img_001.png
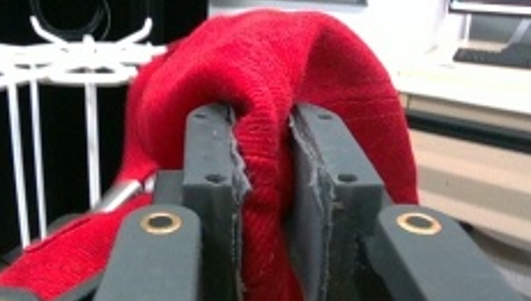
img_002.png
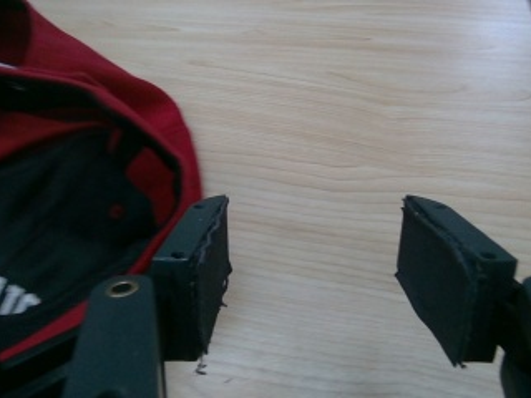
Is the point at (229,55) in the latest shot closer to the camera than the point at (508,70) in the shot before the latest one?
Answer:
yes
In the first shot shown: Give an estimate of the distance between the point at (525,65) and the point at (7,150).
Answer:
154 cm
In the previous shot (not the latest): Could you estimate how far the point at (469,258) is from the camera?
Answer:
7 cm
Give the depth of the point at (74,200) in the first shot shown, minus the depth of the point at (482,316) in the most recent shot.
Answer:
164 cm
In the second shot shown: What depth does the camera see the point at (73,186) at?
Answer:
20 cm
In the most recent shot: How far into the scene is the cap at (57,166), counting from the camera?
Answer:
21 cm
